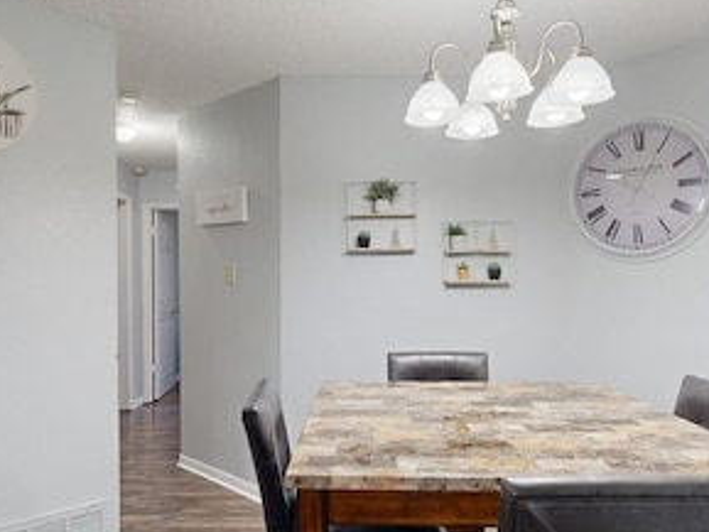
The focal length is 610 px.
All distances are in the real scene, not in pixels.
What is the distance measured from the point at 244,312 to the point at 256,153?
93cm

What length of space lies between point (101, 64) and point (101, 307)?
3.47 ft

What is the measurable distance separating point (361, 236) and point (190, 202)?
131cm

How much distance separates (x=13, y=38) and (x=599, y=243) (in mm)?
2853

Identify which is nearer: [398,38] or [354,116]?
[398,38]

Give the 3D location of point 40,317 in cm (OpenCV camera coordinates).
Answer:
(-128, 21, 243)

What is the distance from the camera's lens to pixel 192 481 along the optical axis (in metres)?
3.63

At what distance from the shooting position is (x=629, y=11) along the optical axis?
2.61 meters

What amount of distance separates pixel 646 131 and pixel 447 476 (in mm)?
2547

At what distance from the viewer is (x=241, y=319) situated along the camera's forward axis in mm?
3554

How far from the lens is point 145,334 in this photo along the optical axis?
19.5ft

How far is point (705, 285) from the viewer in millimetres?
2930

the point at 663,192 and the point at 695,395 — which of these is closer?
the point at 695,395

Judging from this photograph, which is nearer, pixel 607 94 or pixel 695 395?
pixel 607 94

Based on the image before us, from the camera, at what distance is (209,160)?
3845mm

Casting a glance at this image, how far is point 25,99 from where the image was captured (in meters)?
2.40

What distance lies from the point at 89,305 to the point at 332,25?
1.61 m

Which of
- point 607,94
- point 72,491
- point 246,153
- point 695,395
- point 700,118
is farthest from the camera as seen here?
point 246,153

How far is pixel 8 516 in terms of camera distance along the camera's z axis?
2.31m

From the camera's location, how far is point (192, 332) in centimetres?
389

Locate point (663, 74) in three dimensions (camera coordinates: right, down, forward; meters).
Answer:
(1.52, -0.94, 3.07)

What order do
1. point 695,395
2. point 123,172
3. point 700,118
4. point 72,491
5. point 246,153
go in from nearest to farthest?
point 695,395, point 72,491, point 700,118, point 246,153, point 123,172

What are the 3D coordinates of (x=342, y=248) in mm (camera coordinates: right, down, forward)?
(-73, -89, 3315)
